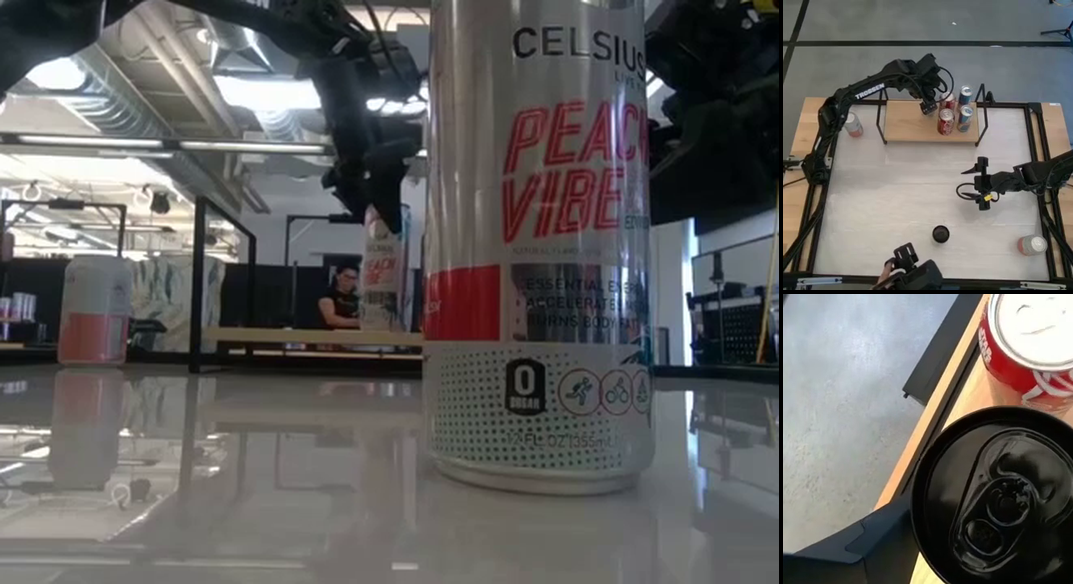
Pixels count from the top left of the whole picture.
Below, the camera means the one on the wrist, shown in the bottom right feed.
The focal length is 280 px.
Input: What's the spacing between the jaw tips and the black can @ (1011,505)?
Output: 3cm
